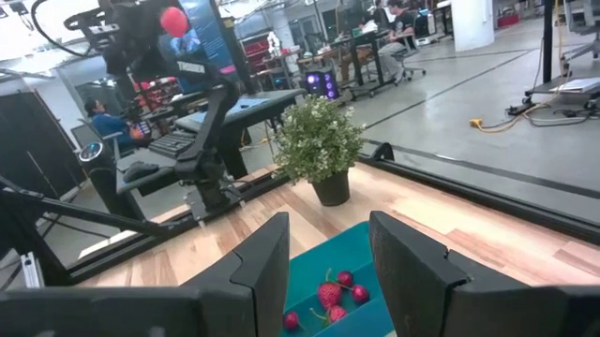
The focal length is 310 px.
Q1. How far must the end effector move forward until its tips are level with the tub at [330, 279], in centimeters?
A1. Roughly 25.4 centimetres.

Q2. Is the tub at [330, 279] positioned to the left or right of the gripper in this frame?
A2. Right.

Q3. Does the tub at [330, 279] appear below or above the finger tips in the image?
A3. Below.

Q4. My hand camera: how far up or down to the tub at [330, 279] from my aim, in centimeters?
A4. Down: 24.1 centimetres.

